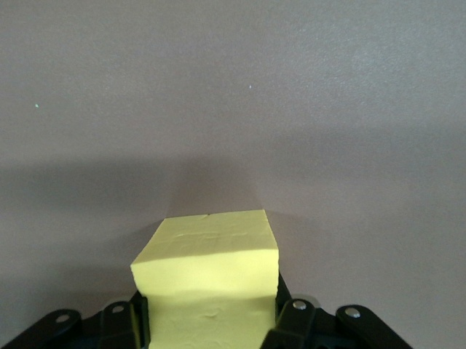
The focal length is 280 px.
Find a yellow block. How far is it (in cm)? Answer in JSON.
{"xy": [206, 269], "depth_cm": 11.5}
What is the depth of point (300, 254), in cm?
18.0
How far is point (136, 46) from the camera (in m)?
0.157
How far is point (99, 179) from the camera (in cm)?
17.0
